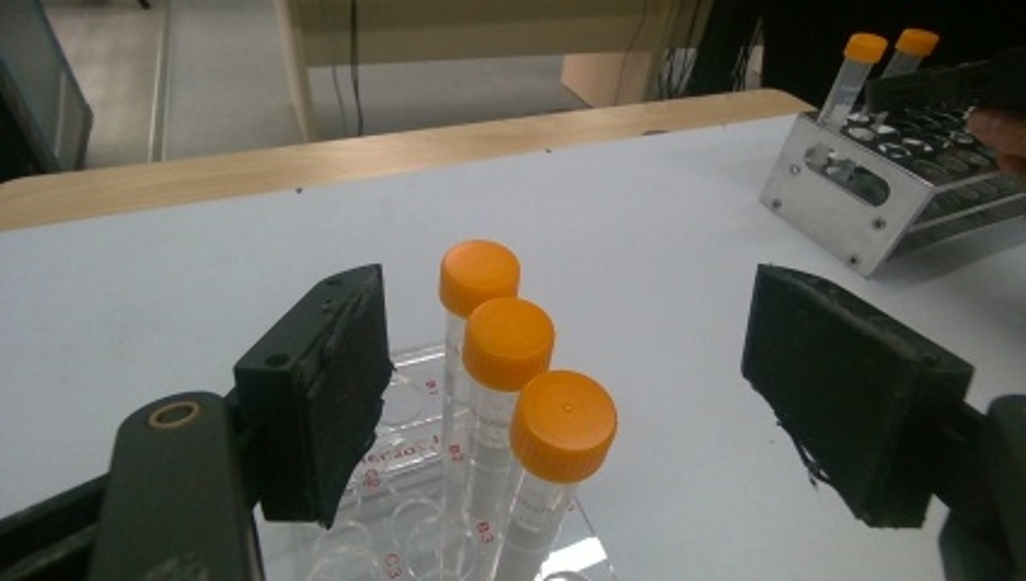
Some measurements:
To pick up the orange cap at (565, 415), how wide is it across, in cm? Format: JSON
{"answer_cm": 1.9}

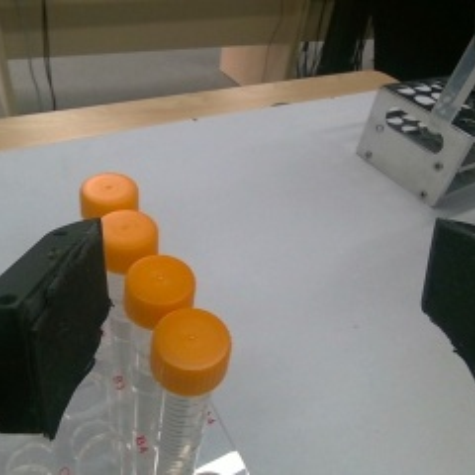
To pick up the orange-capped tube at (109, 192), how wide is it across, in cm? Format: JSON
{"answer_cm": 2.0}

